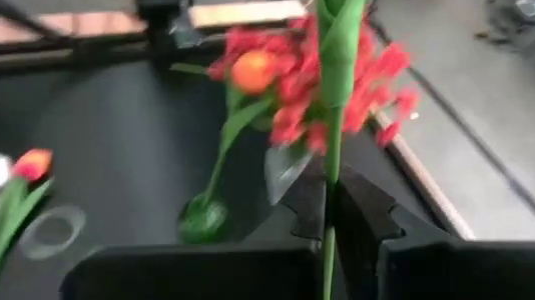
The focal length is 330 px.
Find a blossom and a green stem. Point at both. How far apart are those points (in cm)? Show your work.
Blossom: at (33, 163), depth ≈ 48.6 cm
Green stem: at (336, 114), depth ≈ 10.0 cm
Offset across the image ≈ 42.4 cm
Depth offset = 48.6 − 10.0 = 38.6 cm
Distance = √(offset across the image² + depth offset²) = √(42.4² + 38.6²) = 57.3 cm
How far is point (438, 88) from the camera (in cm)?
235.0
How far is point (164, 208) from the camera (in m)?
0.507
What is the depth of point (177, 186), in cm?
53.5
